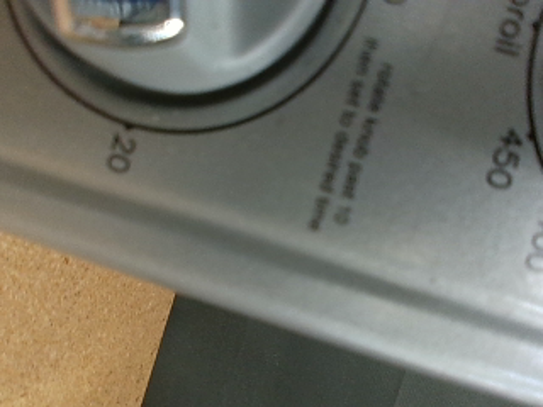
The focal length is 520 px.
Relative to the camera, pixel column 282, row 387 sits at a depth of 41.4 cm.
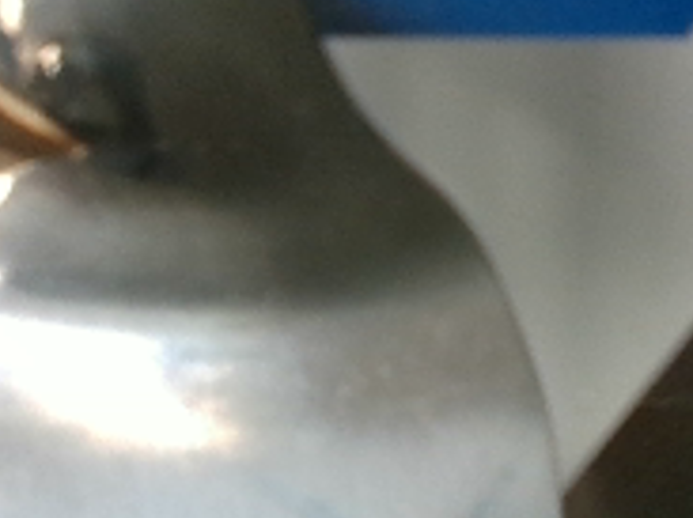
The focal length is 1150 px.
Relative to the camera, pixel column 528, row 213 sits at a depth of 14.7 cm.
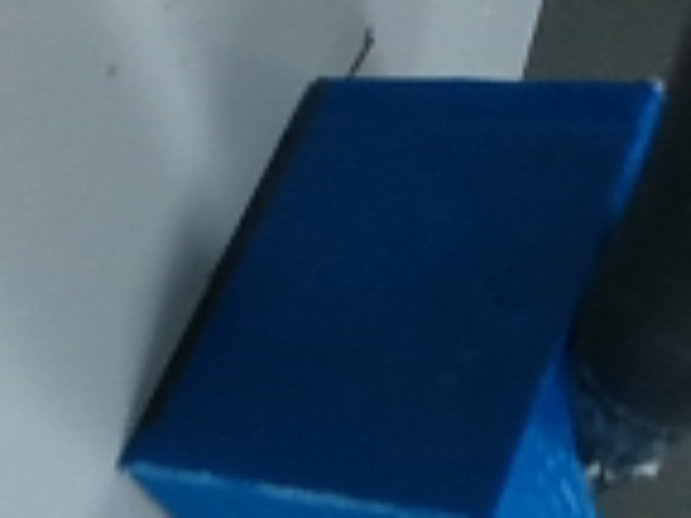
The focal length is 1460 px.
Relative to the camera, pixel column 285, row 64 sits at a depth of 15.7 cm.
